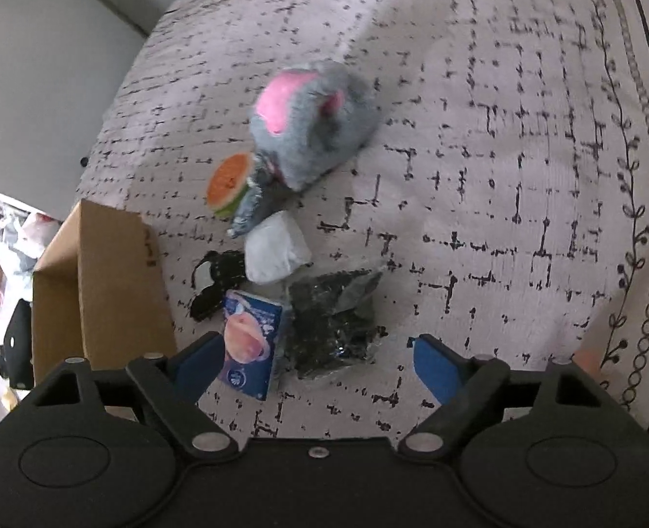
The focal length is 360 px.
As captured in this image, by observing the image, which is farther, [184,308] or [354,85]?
[184,308]

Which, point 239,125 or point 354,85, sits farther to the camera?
point 239,125

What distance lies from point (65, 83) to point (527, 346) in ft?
5.39

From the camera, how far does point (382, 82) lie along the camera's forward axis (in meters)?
0.27

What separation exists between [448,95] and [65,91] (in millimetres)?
1514

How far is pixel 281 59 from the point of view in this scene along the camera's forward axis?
1.151 feet

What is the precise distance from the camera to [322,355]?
0.740ft

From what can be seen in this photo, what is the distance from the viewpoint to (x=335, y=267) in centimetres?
25.6

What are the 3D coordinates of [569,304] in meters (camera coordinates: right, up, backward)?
(0.150, -0.026, -0.185)

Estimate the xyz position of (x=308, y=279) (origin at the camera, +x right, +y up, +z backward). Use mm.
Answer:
(-11, -11, -246)

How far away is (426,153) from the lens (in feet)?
0.81

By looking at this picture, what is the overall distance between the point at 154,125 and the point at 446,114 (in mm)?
382

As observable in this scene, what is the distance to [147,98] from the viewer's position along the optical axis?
0.45 meters

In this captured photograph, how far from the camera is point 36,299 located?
1.073 feet

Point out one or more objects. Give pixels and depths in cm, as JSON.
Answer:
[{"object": "bedspread", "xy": [503, 125], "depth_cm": 22.6}]

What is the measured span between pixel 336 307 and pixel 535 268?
0.13 m

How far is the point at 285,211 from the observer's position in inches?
10.03

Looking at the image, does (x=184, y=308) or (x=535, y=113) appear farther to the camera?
(x=184, y=308)
